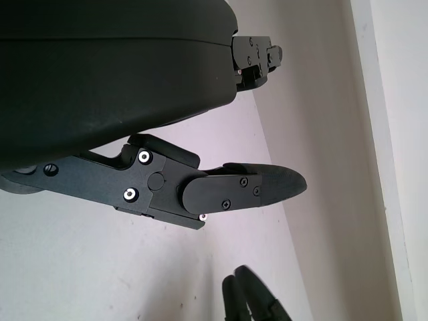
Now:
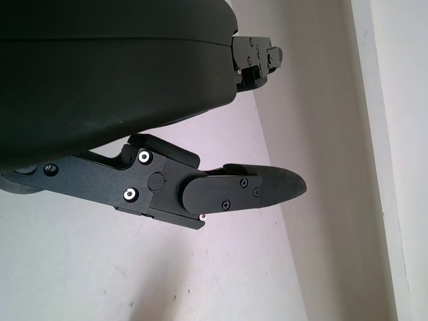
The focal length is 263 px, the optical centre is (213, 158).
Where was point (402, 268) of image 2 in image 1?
[405, 262]
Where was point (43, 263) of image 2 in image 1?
[47, 282]
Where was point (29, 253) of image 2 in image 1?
[31, 273]
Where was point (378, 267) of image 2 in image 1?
[381, 261]
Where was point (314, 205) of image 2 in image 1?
[316, 202]
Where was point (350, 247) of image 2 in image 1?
[352, 243]
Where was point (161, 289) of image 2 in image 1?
[168, 299]
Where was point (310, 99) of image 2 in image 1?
[309, 96]
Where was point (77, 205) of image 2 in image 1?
[79, 219]
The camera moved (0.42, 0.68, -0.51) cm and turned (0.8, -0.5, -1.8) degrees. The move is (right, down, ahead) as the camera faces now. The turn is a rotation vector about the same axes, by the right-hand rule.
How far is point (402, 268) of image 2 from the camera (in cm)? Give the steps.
Same point in image 1: (405, 262)
Lens distortion: small
Corrected for the turn = (405, 262) rotated by (-0.8, 0.5, 1.8) degrees = (406, 273)
Parallax in y = 273 - 268 = 5 px, too small to triangulate
Depth ≈ 45.8 cm
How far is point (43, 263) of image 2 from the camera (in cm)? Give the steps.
Same point in image 1: (47, 282)
Lens distortion: small
Corrected for the turn = (47, 282) rotated by (-0.8, 0.5, 1.8) degrees = (45, 281)
Parallax in y = 281 - 263 = 18 px
Pixels from centre = 281 - 158 = 123 px
Depth = (focal length * move down - pixels from centre * move ahead) / parallax = (263 * 0.68 - 123 * (-0.51)) / 18 = (178.84 - (-62.73)) / 18 = 241.57 / 18 = 13.4 cm
